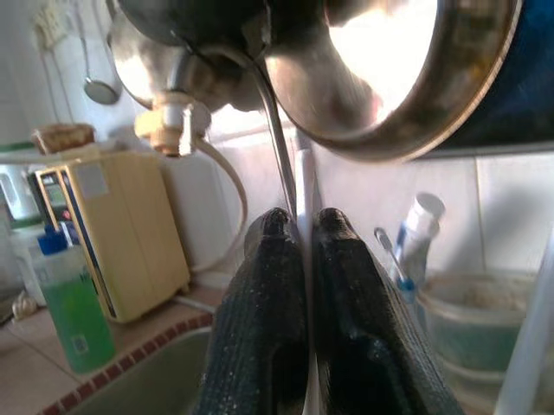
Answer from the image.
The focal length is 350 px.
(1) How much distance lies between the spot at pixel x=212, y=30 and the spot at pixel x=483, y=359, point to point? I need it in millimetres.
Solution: 370 mm.
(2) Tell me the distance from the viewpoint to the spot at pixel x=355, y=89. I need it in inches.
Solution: 12.5 in.
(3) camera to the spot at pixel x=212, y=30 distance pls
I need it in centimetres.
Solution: 32.4 cm.
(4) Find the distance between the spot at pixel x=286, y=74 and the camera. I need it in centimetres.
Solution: 38.1 cm.
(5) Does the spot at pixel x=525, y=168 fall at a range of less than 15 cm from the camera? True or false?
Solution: False.
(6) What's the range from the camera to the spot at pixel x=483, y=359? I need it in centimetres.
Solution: 28.1 cm.
